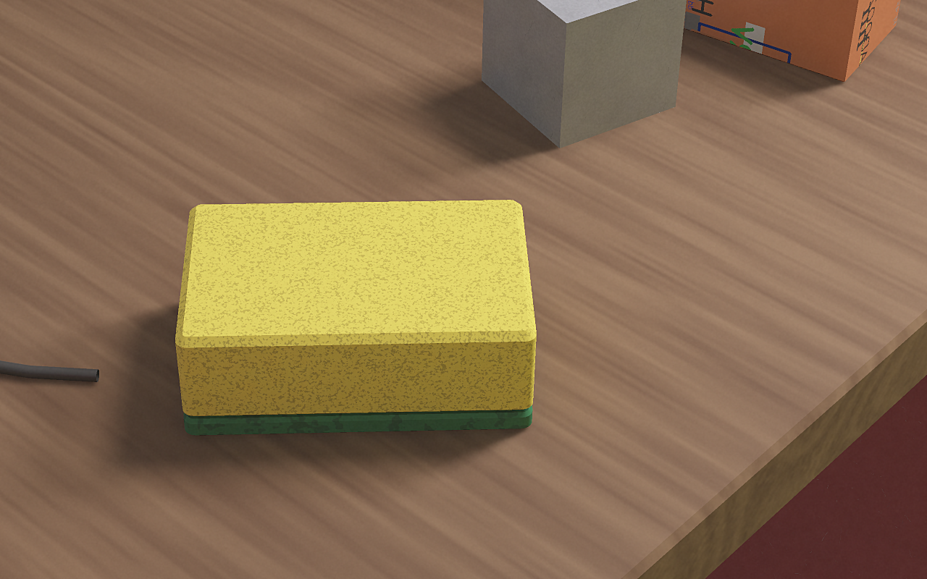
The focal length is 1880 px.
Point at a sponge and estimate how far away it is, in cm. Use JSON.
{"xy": [355, 318], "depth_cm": 48.4}
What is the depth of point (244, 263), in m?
0.501
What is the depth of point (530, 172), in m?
0.592
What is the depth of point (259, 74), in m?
0.634
